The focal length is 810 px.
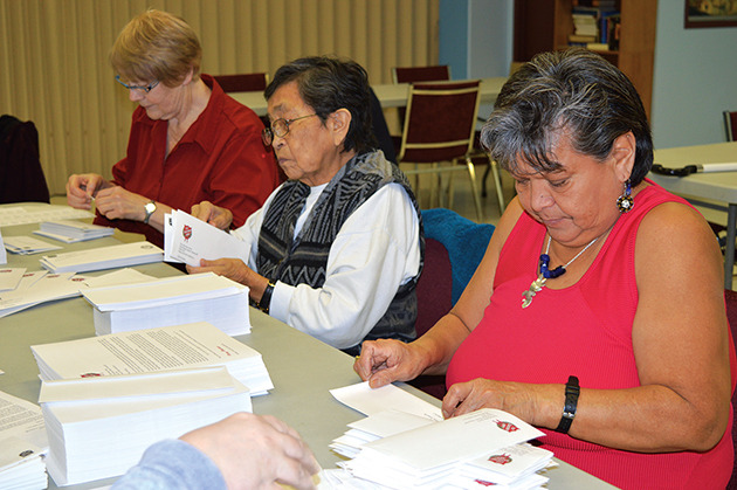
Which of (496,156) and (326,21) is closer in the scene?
(496,156)

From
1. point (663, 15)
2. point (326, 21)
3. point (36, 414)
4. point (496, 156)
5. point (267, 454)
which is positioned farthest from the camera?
point (326, 21)

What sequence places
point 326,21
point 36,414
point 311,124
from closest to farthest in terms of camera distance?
point 36,414, point 311,124, point 326,21

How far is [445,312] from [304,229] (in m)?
0.46

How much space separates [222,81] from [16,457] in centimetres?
512

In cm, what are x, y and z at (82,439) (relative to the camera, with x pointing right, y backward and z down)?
(-38, -106, 26)

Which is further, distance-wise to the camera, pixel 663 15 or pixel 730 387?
pixel 663 15

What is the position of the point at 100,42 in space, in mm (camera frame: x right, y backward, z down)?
(-2303, -6934, -1736)

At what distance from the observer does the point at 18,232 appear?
108 inches

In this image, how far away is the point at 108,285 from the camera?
1.82 meters

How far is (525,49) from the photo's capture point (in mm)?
8023

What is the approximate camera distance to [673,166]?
3.38 meters

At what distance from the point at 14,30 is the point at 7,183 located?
3.51 m

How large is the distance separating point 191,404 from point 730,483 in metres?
1.04

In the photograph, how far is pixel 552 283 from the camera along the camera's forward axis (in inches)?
61.9

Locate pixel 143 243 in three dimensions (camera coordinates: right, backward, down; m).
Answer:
(-0.67, -2.42, 0.00)

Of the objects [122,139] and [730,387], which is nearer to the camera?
[730,387]

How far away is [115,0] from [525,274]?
6.21 metres

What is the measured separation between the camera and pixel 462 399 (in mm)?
1279

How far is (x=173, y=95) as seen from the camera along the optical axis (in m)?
2.91

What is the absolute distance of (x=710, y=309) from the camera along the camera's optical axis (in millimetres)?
1298

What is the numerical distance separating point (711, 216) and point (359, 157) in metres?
3.13

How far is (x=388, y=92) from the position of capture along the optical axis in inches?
240
